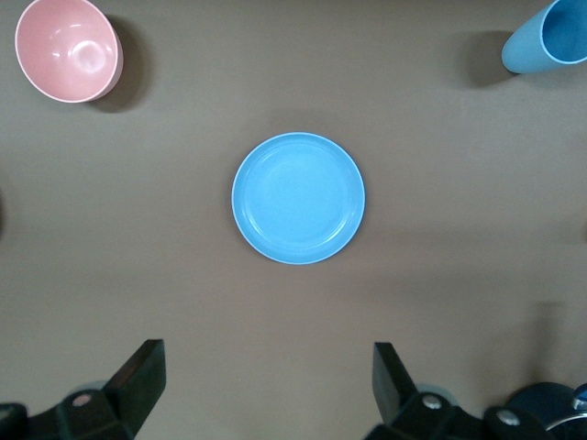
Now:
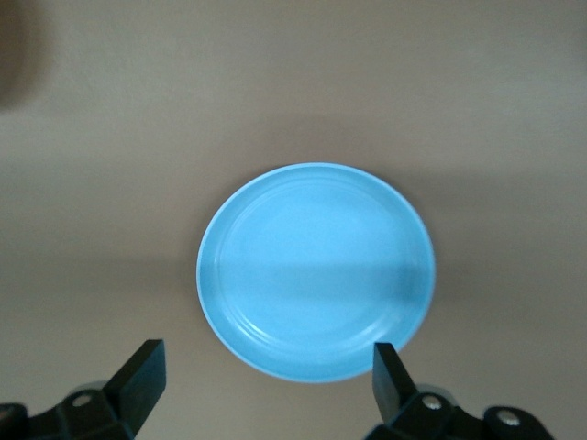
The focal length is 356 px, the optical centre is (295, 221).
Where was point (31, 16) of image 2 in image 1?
[150, 57]
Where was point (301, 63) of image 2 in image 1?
[290, 81]
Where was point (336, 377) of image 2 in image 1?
[311, 262]
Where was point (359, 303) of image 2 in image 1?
[324, 219]
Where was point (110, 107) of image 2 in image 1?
[187, 104]
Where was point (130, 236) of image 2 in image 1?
[193, 178]
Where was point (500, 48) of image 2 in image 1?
[396, 74]
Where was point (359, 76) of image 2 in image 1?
[321, 88]
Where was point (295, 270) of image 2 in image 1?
[287, 198]
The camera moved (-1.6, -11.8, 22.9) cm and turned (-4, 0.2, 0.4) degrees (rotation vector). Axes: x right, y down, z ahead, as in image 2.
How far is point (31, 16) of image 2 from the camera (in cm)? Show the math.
In image 1: (150, 57)
Lens distortion: small
Without the rotation = (150, 57) rotated by (4, -0.2, -0.4) degrees = (142, 27)
Shift in x = 142 − 31 = 111 px
Pixels from centre = 142 − 295 = -153 px
Depth = (focal length × move right − pixels from centre × move ahead) ÷ shift = (356 × (-1.6) − (-153) × 22.9) ÷ 111 = (-569.6 − (-3503.7)) ÷ 111 = 2934.1 ÷ 111 = 26.4 cm
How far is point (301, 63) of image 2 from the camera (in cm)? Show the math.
In image 1: (290, 81)
Lens distortion: small
Without the rotation = (290, 81) rotated by (4, -0.2, -0.4) degrees = (287, 51)
Shift in x = 287 − 301 = -14 px
Pixels from centre = 287 − 295 = -8 px
Depth = (focal length × move right − pixels from centre × move ahead) ÷ shift = (356 × (-1.6) − (-8) × 22.9) ÷ (-14) = (-569.6 − (-183.2)) ÷ (-14) = -386.4 ÷ (-14) = 27.6 cm
